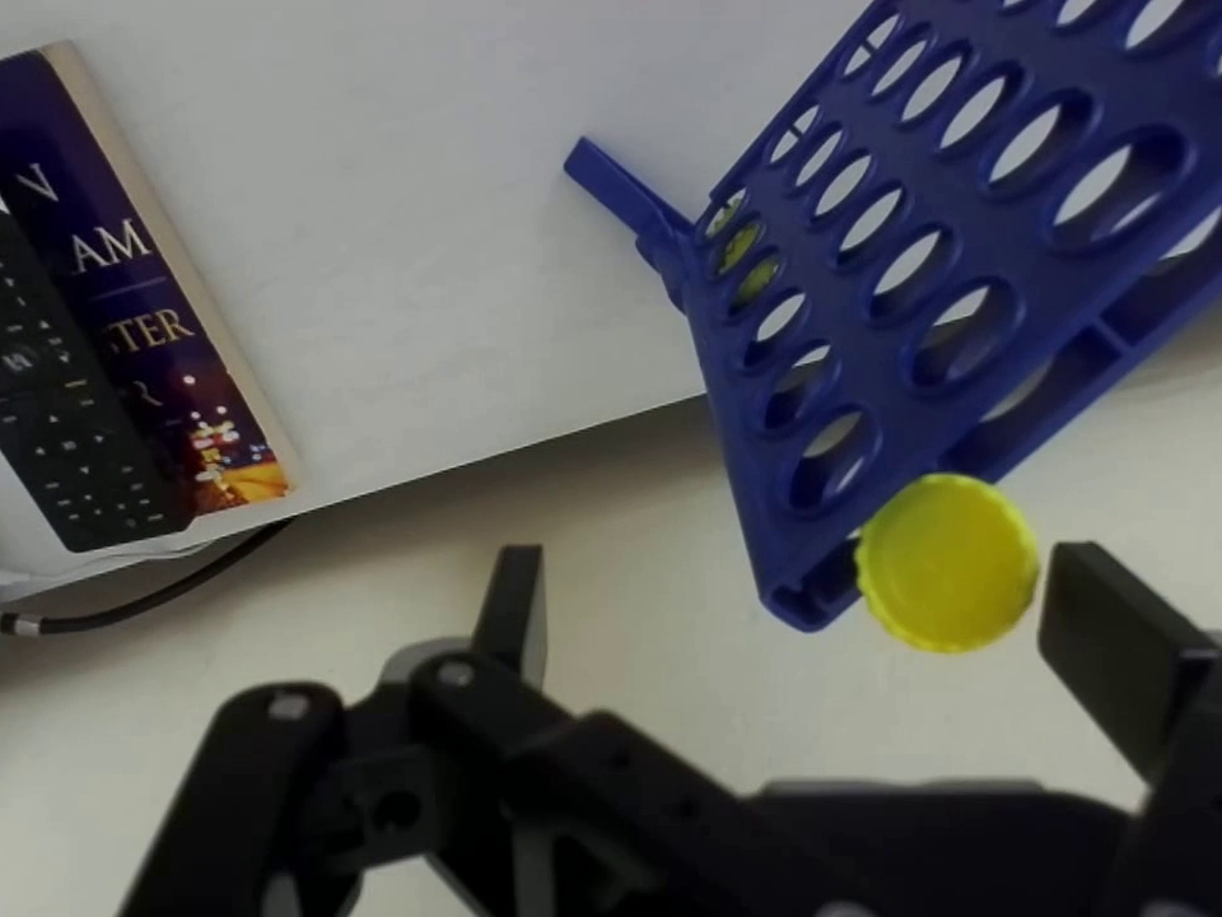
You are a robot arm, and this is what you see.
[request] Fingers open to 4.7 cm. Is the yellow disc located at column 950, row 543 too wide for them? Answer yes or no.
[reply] No
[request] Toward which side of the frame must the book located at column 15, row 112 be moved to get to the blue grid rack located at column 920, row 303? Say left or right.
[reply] Right
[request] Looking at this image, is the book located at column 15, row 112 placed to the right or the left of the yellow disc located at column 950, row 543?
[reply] Left
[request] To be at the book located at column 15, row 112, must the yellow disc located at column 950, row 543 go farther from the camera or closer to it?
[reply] Farther
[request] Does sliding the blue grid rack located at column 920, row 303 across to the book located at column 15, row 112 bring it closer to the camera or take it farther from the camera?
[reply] Farther
